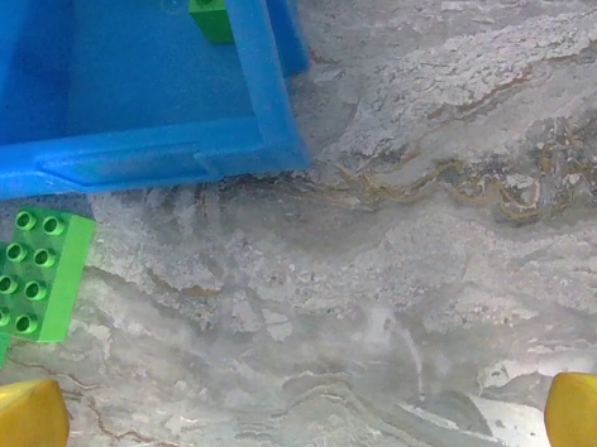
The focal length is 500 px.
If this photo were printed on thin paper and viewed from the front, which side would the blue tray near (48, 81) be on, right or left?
Left
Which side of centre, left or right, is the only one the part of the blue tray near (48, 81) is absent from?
Right
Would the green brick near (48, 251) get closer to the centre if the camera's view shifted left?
Yes
